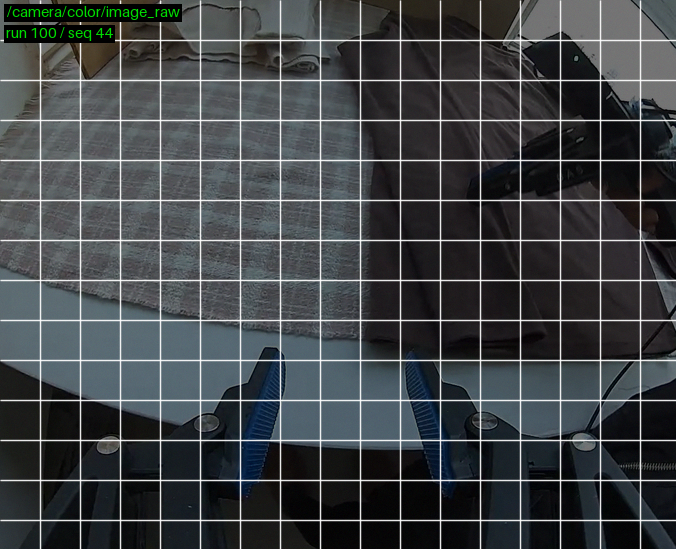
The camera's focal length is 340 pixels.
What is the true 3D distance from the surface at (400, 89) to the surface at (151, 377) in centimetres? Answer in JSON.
{"value_cm": 35}
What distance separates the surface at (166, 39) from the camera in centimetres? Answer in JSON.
{"value_cm": 29}
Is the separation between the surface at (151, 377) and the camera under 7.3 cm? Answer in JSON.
{"value": false}
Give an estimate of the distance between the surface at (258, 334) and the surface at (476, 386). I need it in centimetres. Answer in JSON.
{"value_cm": 15}
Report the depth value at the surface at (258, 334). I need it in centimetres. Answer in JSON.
{"value_cm": 20}
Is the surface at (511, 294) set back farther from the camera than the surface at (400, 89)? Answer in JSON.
{"value": false}
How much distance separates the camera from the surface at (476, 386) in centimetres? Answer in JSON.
{"value_cm": 22}
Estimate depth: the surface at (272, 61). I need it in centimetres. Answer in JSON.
{"value_cm": 30}
